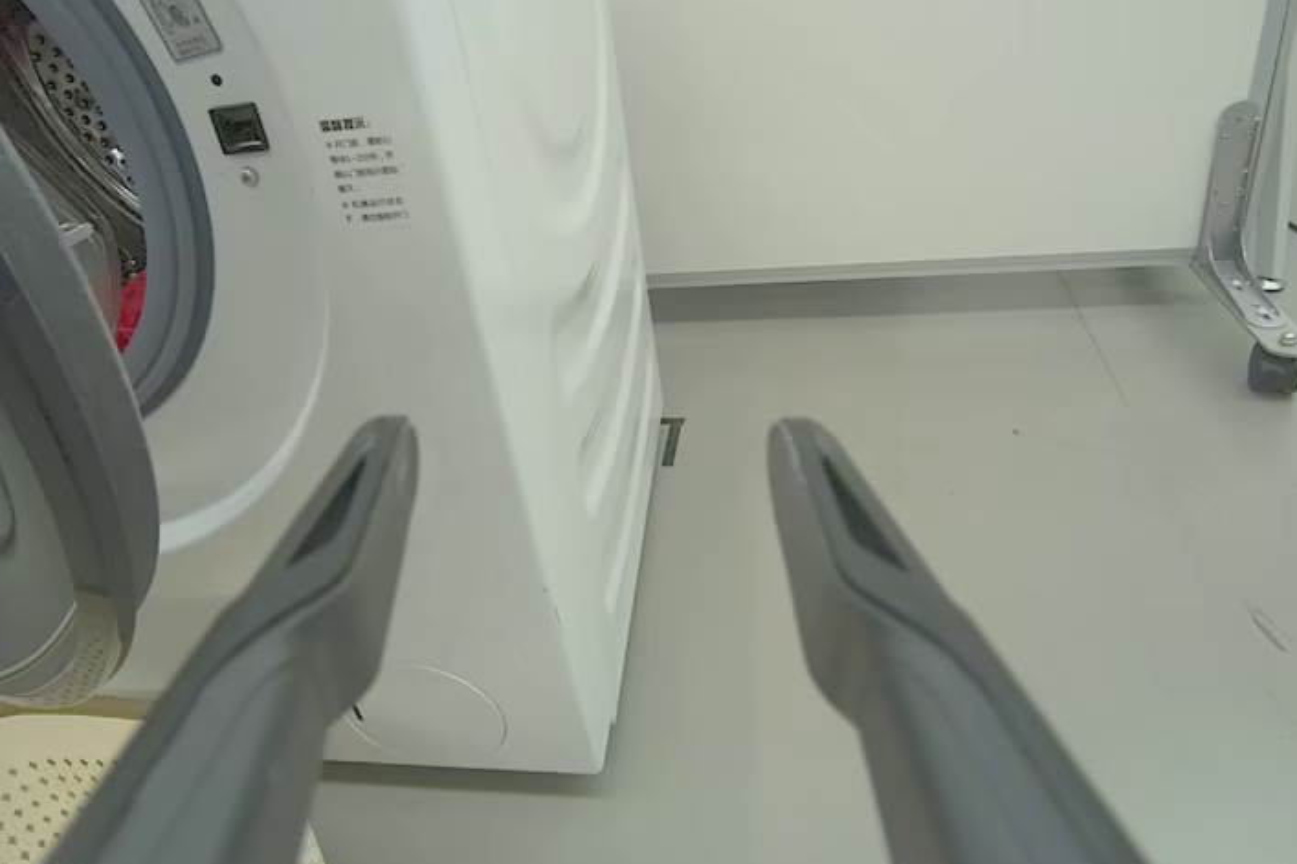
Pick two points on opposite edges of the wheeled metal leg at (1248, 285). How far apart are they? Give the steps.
Physical size ≈ 23.4 cm
Edges: (1216, 141), (1273, 393)
Apparent size = √((1273 - 1216)² + (393 - 141)²) = 258 px
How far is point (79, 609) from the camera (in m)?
0.34
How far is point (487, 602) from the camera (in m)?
0.48
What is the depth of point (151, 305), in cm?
42.6
